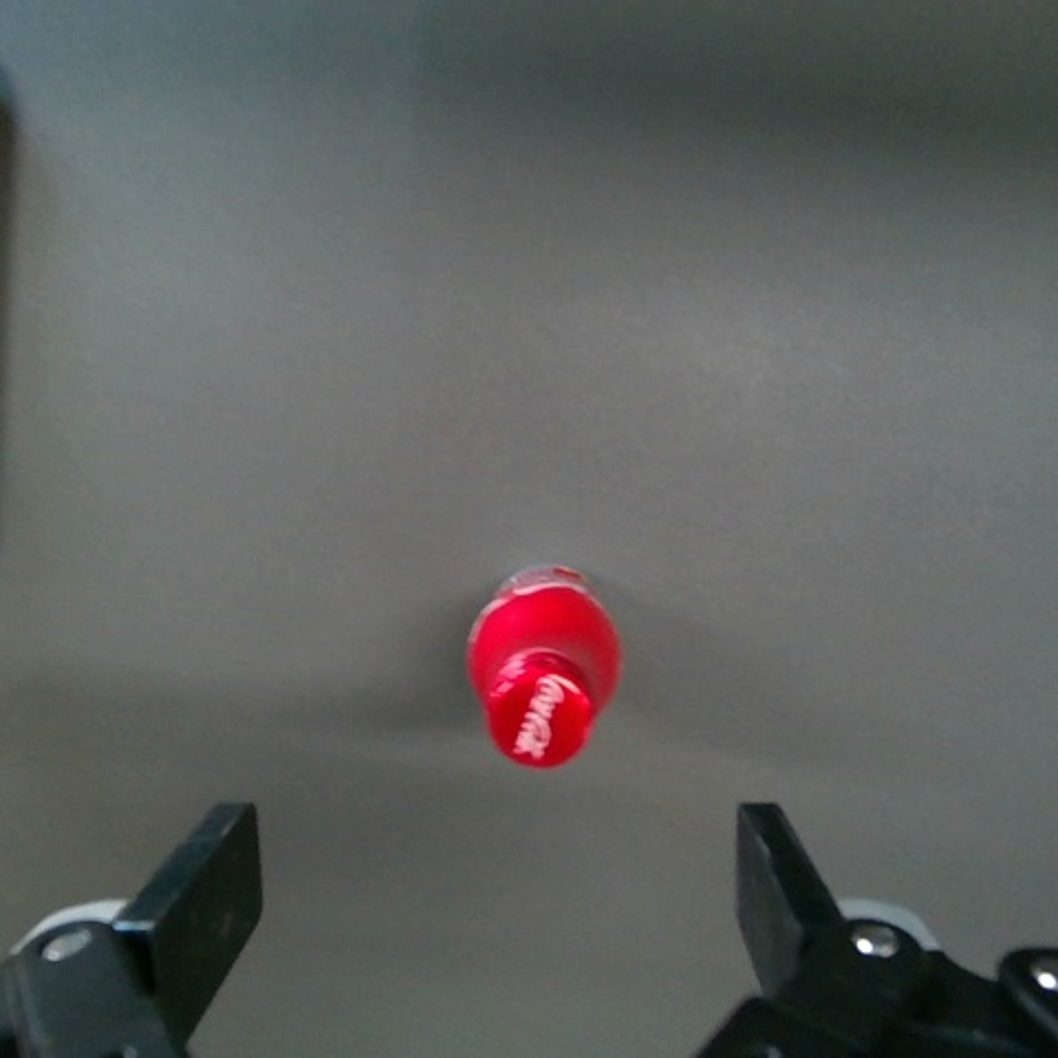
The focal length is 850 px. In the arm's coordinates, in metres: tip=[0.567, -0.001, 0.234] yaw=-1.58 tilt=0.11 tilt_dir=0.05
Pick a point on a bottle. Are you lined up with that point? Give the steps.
Bottle: at (527, 695)
Spot straight below the gripper: (506, 737)
Error right in the image ~ 0.006 m
Error up in the image ~ 0.011 m
Image right, in the arm's axes = (cos(yaw), sin(yaw)) = (cos(-1.58), sin(-1.58)) = (-0.009, -1.000)
Image up, in the arm's axes = (-sin(yaw), cos(yaw)) = (1.000, -0.009)
Move = error right * image right + error up * image up = 0.006 * (-0.009, -1.000) + 0.011 * (1.000, -0.009) = (0.011, -0.006) m
Target = tip + move = (0.567, -0.001) + (0.011, -0.006) = (0.578, -0.007) m
Length of the move = sqrt(0.011**2 + (-0.006)**2) = 0.013 m
Lined up (within 0.02 m)? 0.013 < 0.02, so yes
